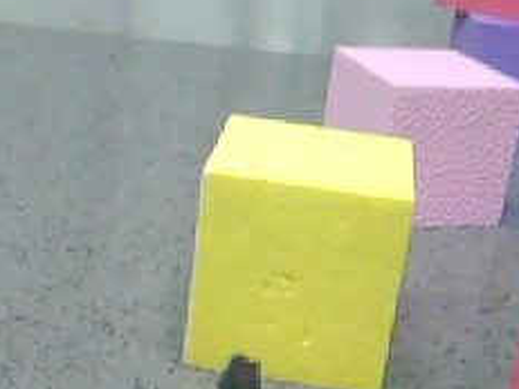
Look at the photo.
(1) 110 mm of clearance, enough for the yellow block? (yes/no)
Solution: yes
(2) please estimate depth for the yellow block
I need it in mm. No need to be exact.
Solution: ~306 mm
